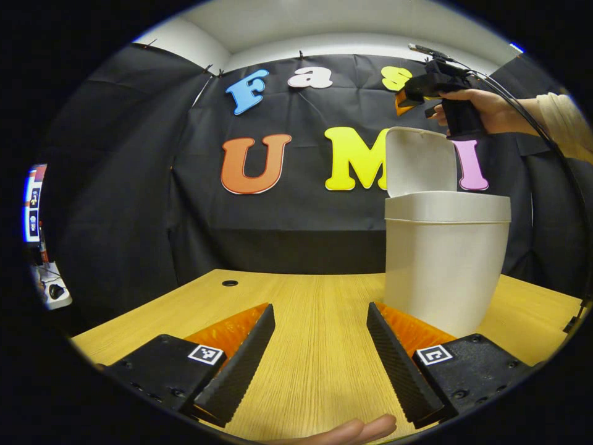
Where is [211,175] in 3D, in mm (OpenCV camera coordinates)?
(-351, -213, 735)

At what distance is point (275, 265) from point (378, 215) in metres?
0.418

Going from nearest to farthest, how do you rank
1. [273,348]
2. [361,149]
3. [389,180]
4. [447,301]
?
[447,301] < [273,348] < [389,180] < [361,149]

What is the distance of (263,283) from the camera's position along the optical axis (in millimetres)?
542

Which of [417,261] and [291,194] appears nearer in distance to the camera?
[417,261]

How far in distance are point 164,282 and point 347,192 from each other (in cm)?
86.9

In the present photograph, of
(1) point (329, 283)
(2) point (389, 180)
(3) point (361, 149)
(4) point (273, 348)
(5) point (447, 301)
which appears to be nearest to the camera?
(5) point (447, 301)

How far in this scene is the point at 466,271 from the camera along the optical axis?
17.1 cm

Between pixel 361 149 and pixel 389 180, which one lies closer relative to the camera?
pixel 389 180

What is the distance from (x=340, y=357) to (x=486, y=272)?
0.814 ft

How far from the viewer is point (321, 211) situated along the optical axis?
670 millimetres

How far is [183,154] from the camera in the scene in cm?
73.7

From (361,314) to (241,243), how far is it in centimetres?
51.2

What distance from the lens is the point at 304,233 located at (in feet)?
2.211

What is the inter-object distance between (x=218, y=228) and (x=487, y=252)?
30.72 inches

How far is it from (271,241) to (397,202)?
0.508 metres

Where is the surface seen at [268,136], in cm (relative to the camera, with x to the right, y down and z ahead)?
(-12.1, -38.2, 71.2)

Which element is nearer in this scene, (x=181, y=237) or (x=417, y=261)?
(x=417, y=261)

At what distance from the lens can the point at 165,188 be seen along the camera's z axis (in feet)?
2.342

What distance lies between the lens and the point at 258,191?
0.710 meters

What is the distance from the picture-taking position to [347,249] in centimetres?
65.6

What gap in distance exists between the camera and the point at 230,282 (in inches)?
21.31

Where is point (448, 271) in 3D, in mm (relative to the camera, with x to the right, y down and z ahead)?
(180, 68, 179)
